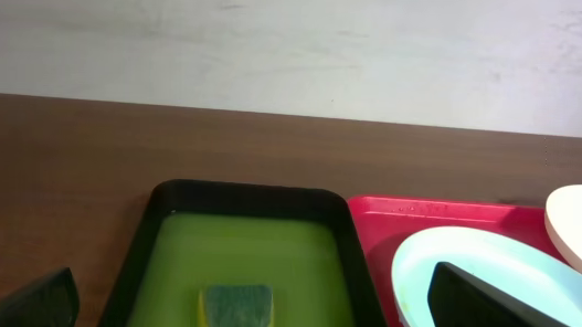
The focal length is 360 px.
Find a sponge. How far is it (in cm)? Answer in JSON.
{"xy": [236, 309], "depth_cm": 24.9}
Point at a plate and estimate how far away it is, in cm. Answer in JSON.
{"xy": [516, 267], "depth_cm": 33.7}
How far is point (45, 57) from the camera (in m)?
0.597
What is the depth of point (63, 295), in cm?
8.8
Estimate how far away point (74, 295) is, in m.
0.094
